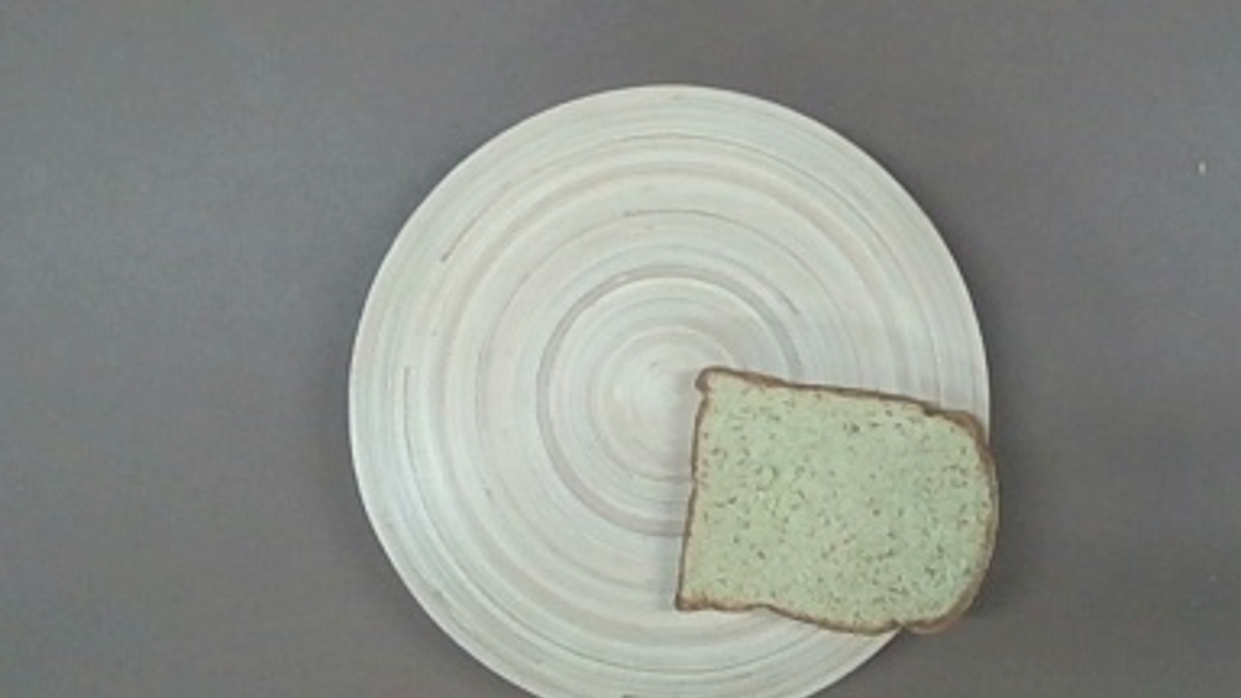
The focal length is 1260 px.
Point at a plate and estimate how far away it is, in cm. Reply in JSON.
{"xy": [554, 376], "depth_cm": 62.0}
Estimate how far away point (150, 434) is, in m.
0.630
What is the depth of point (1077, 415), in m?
0.632
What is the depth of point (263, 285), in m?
0.631
